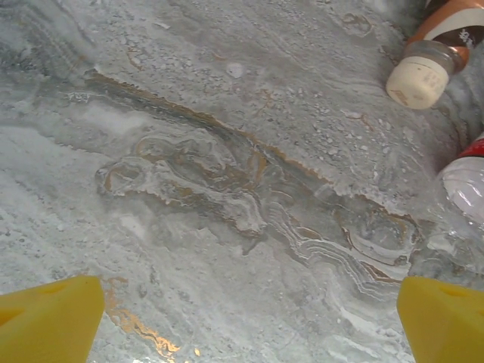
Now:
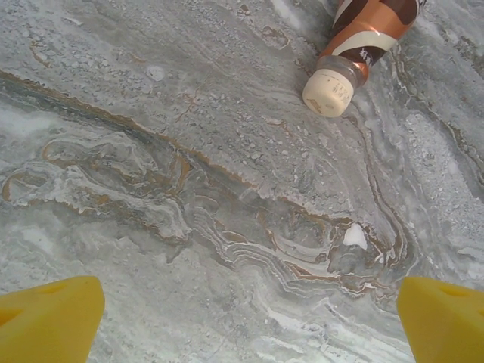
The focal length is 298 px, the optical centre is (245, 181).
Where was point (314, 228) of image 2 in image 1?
[394, 229]
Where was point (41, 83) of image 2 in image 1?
[135, 85]
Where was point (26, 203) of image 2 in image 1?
[123, 194]
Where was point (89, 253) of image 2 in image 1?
[174, 241]
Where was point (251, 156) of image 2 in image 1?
[328, 152]
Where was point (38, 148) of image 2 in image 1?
[133, 144]
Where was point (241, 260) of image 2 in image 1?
[315, 257]
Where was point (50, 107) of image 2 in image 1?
[142, 106]
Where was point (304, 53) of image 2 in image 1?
[389, 39]
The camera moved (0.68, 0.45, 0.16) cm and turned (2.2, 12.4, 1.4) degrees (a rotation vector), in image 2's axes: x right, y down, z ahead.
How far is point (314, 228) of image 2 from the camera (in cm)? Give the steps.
Same point in image 1: (394, 229)
Lens distortion: small
With the camera's turn undone = (394, 229) rotated by (-2.2, -12.4, -1.4) degrees = (322, 234)
Disparity in x = 322 - 314 = 8 px, too small to triangulate
Estimated depth: about 20.9 cm
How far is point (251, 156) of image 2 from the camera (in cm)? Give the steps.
Same point in image 1: (328, 152)
Lens distortion: small
With the camera's turn undone = (328, 152) rotated by (-2.2, -12.4, -1.4) degrees = (261, 163)
Disparity in x = 261 - 251 = 10 px
Pixels from centre = 261 - 245 = 16 px
Depth = (focal length * move right - pixels from centre * move ahead) / disparity = (298 * 0.68 - 16 * 0.16) / 10 = (202.64 - 2.56) / 10 = 200.08 / 10 = 20.0 cm
